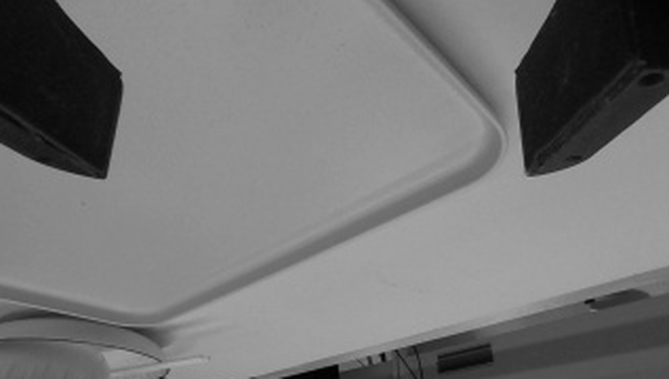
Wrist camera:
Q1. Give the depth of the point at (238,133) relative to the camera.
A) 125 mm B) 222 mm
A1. B

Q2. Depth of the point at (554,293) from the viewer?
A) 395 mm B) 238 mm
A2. A

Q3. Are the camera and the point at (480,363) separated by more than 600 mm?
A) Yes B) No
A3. A

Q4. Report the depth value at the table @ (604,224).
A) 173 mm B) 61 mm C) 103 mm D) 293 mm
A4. D

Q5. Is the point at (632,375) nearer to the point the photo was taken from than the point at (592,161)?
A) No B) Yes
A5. A

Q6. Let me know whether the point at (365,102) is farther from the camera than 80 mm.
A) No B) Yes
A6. B

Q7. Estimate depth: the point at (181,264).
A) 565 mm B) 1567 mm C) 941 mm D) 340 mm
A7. D

